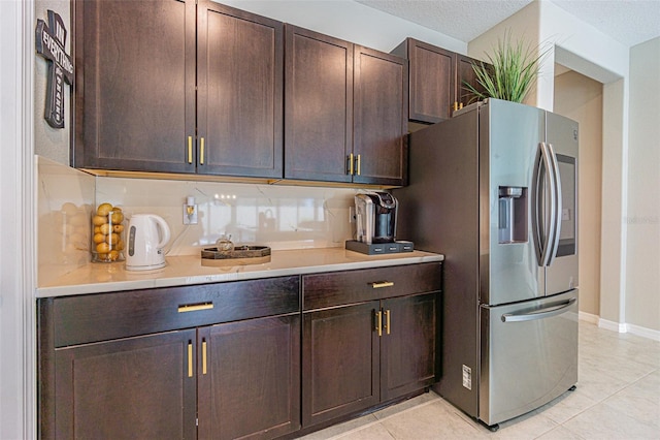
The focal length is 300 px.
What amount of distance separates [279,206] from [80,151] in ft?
3.62

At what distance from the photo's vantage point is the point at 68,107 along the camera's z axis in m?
1.33

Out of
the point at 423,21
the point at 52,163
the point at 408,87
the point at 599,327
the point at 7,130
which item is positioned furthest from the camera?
the point at 599,327

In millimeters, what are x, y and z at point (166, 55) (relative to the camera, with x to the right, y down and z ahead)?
(-818, -823, 1493)

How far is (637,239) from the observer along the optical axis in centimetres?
292

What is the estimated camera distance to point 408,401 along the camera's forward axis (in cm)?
188

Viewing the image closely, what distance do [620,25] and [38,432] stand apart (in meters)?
4.52

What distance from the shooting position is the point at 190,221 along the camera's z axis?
1.85 meters

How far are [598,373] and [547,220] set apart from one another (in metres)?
1.45

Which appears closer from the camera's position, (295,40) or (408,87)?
(295,40)

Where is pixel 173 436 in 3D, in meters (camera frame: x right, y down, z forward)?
(-0.66, 0.91, 1.25)

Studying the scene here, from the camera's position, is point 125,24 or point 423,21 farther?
point 423,21

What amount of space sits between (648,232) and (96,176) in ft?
14.8

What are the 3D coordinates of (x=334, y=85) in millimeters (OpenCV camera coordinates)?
(30, -860, 1907)

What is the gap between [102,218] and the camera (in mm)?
1574

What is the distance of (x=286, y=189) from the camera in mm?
2127

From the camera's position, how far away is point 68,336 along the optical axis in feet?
3.58

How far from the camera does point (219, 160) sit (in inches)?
64.0

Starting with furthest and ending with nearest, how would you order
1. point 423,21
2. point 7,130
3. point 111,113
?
point 423,21
point 111,113
point 7,130

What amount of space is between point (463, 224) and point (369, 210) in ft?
1.90

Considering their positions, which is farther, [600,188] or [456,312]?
[600,188]

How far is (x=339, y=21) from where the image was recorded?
2285mm

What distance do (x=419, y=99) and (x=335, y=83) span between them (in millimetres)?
678
